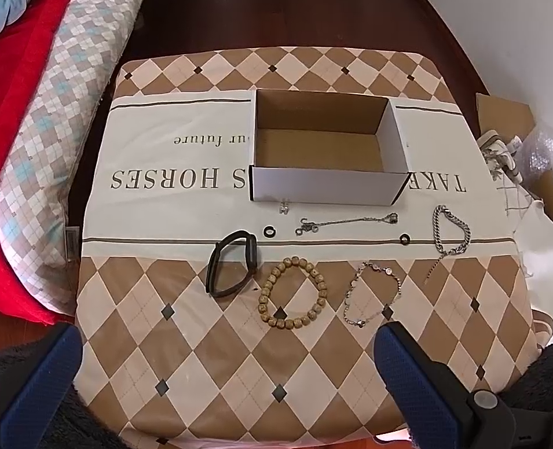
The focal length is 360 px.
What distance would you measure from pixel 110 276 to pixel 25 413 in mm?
344

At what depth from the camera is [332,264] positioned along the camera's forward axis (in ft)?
1.315

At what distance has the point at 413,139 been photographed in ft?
1.615

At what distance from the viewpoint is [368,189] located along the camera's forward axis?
0.402 meters

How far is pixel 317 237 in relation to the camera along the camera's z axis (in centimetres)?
41.5

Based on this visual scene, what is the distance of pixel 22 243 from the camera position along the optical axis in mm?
404

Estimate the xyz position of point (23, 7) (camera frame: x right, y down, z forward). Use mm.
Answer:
(-529, -479, 516)

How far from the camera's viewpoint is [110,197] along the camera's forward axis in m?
0.424

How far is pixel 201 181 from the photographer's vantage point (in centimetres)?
44.1

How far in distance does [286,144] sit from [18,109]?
431mm

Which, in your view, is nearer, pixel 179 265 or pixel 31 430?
pixel 31 430

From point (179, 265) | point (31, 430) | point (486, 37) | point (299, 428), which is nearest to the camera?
point (31, 430)

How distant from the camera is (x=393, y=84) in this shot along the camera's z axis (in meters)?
0.543

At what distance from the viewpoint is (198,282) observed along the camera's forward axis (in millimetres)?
382

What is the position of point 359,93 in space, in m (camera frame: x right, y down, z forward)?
(0.137, -0.205, 0.528)

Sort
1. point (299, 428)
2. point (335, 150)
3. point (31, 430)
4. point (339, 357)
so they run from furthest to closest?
point (335, 150)
point (339, 357)
point (299, 428)
point (31, 430)

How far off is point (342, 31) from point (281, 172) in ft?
4.112

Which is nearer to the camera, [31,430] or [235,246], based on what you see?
[31,430]

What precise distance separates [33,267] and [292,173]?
388 millimetres

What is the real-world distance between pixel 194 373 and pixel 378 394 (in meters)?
0.196

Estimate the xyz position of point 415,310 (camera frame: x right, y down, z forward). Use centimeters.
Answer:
(16.2, 9.8, 38.1)

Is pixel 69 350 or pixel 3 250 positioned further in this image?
pixel 3 250

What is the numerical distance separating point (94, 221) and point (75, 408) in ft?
0.760
